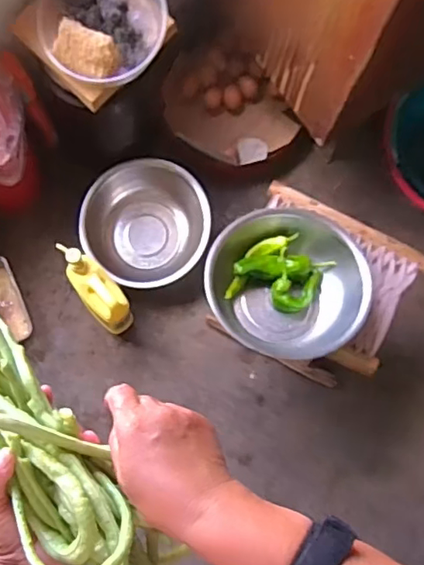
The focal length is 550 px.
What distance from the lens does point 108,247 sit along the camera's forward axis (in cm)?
127.3

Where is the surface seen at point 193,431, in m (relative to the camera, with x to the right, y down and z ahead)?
(-0.013, 0.104, 0.373)

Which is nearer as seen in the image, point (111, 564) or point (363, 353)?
point (111, 564)

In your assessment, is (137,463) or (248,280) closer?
(137,463)

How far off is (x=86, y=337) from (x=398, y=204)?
749 mm

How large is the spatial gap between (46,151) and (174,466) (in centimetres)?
100.8

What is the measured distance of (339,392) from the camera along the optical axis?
123.5cm

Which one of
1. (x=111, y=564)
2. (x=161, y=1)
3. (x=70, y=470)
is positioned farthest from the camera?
(x=161, y=1)

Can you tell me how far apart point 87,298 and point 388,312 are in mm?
562

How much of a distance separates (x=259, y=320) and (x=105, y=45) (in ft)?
1.69

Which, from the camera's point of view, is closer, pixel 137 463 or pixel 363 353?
pixel 137 463

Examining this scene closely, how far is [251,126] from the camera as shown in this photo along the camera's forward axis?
4.451 feet

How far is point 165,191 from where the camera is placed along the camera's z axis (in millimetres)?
1226

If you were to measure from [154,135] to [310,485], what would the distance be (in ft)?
2.67

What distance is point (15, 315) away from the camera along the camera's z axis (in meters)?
1.20

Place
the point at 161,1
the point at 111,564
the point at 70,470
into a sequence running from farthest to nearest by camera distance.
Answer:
the point at 161,1 → the point at 70,470 → the point at 111,564

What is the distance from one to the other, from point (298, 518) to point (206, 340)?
3.011 feet

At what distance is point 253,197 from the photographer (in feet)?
4.33

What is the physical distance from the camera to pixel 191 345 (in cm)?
124.8

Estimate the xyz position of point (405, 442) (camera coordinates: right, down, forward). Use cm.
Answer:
(40.5, 34.5, 118.6)

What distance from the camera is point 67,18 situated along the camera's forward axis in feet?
3.21

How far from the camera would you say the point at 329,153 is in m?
1.35

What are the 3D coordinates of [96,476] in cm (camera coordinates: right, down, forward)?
(-8.4, 14.2, 37.9)
